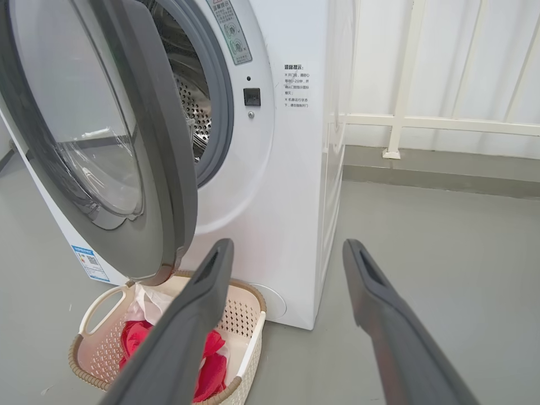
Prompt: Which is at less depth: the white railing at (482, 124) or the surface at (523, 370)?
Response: the surface at (523, 370)

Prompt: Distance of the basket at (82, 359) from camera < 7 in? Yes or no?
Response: no

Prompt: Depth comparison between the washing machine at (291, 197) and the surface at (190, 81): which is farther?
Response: the surface at (190, 81)

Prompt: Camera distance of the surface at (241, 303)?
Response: 20.2 in

